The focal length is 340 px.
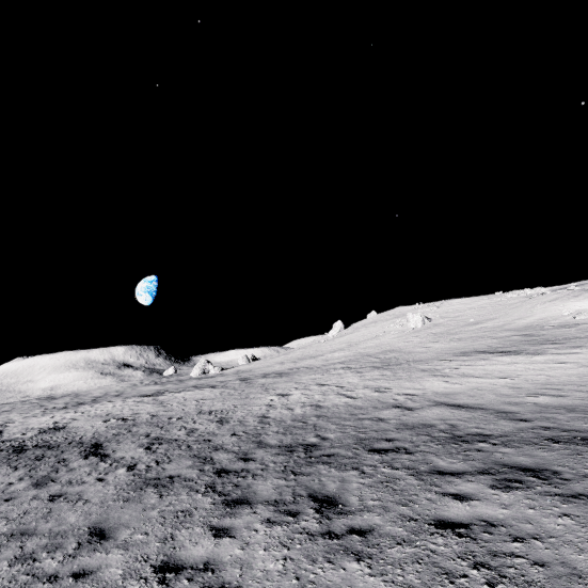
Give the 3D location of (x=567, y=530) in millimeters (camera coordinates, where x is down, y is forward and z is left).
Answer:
(3201, 4622, -3683)

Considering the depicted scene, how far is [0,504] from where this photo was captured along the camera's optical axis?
8.67 m

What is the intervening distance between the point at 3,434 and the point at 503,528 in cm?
2778

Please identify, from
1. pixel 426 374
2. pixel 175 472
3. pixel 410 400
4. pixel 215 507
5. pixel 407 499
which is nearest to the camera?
pixel 407 499

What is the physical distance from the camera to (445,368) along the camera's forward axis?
22006 mm

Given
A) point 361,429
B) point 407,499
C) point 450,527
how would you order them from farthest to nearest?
point 361,429 > point 407,499 > point 450,527

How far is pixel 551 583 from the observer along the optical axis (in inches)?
147

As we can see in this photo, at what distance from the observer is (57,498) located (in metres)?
8.54

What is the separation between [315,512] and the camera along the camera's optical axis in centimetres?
608

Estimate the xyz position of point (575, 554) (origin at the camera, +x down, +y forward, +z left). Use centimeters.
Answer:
(315, 414, -340)

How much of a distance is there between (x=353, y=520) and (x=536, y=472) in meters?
3.83

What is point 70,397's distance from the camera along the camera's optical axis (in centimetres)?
5675

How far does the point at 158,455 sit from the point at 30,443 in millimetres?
10672

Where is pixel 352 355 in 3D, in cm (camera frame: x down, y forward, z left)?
(766, 4177, -721)

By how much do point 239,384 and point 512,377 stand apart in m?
23.0

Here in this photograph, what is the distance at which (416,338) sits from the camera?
4198 centimetres

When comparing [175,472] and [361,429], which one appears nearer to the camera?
[175,472]

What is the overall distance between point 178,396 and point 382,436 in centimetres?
2439

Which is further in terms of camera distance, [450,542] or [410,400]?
[410,400]

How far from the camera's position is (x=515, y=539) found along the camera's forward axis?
458cm

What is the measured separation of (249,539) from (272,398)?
53.0 feet

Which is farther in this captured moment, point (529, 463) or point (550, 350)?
point (550, 350)

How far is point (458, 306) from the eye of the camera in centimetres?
5509
